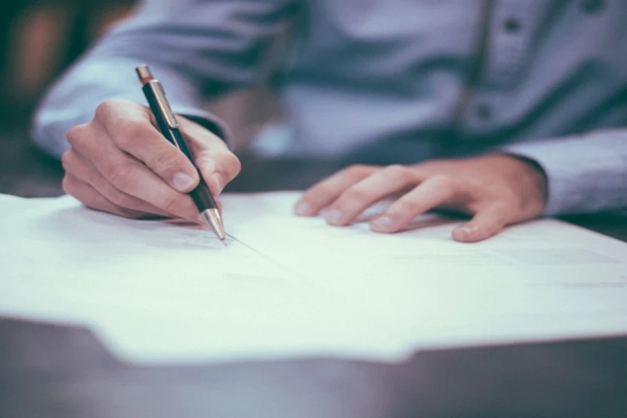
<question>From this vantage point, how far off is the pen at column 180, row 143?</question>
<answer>516 millimeters</answer>
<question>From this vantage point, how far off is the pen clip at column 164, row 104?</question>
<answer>534 millimeters</answer>
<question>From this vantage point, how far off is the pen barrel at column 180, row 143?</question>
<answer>516 millimeters</answer>
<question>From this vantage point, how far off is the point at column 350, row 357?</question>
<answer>360 millimeters</answer>
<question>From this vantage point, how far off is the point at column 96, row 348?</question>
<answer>357 millimeters</answer>
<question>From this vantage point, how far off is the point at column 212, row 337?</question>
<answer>366 millimeters</answer>
